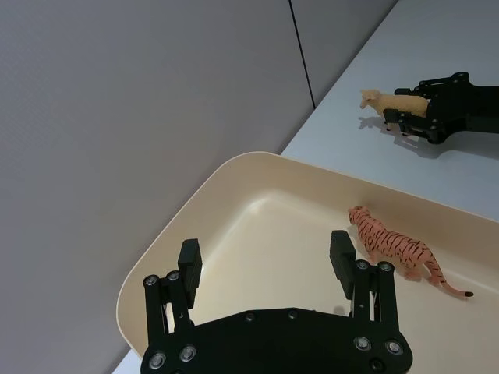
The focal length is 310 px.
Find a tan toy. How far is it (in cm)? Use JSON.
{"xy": [404, 103], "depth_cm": 38.9}
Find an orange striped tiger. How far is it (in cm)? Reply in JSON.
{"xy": [413, 253], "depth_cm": 27.8}
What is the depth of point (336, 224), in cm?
36.8
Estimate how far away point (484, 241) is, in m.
0.260
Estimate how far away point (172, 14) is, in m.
0.265
